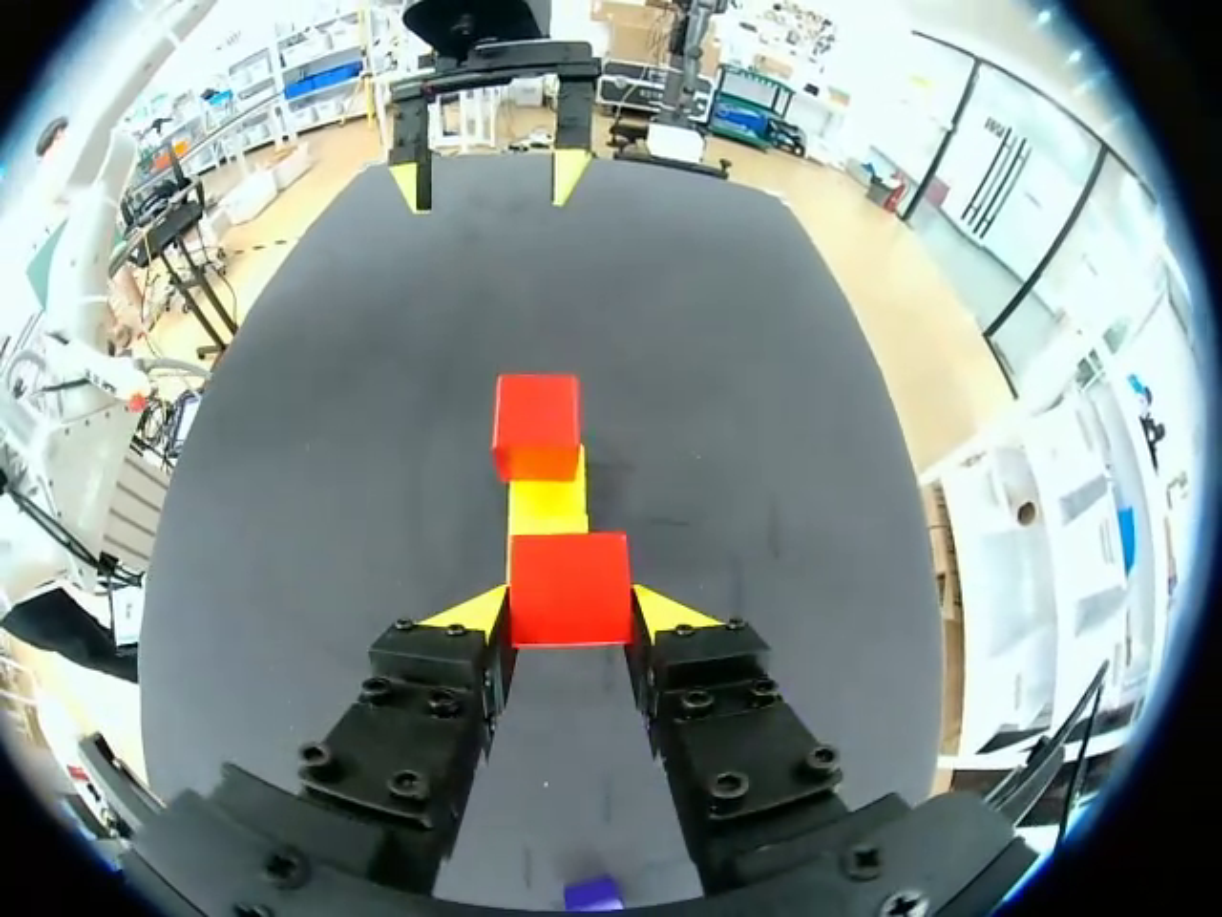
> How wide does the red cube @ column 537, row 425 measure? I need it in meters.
0.029 m.
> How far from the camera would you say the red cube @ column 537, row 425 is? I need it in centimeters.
13.7 cm.
